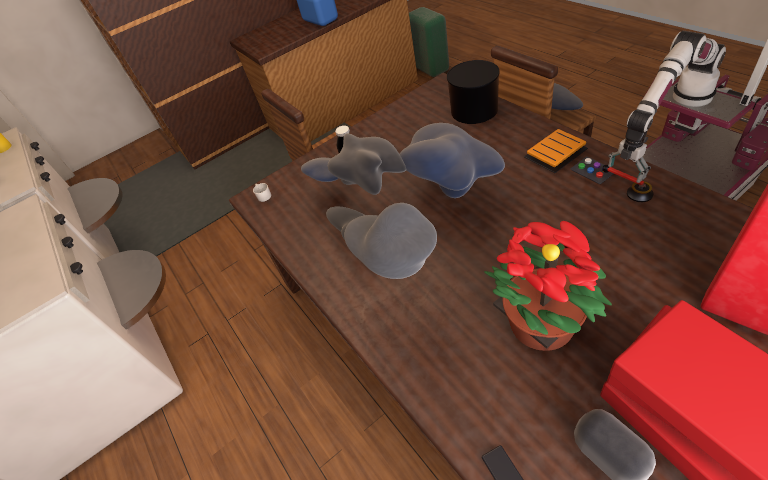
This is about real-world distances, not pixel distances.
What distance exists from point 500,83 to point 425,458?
2.01m

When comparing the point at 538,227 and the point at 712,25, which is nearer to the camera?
the point at 538,227

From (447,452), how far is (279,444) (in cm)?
118.4

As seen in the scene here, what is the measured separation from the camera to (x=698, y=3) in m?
3.94

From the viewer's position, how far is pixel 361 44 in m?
3.72

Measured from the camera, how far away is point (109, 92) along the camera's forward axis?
416.2cm

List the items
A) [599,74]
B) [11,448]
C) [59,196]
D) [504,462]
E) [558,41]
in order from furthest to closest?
[558,41], [599,74], [59,196], [11,448], [504,462]

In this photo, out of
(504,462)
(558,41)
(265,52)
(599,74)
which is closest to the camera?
(504,462)

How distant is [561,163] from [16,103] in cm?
426.1

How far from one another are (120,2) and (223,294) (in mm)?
2038

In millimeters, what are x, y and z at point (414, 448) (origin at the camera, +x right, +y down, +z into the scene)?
(141, 962, 2133)

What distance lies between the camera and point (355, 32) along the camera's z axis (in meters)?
3.63

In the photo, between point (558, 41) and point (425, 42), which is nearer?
point (425, 42)

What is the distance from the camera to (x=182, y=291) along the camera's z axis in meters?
3.06

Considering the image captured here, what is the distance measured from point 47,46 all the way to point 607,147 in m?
4.23

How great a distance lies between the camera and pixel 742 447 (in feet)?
3.38

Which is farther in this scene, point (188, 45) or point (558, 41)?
point (558, 41)

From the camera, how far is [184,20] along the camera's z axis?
130.66 inches

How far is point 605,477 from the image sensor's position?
4.138 ft

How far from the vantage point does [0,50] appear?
3.57 meters

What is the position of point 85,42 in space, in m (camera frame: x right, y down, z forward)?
(-2.497, -1.652, 3.866)

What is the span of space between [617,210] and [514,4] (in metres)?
3.95

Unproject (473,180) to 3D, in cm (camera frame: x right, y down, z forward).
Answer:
(35.9, -23.9, 185.3)
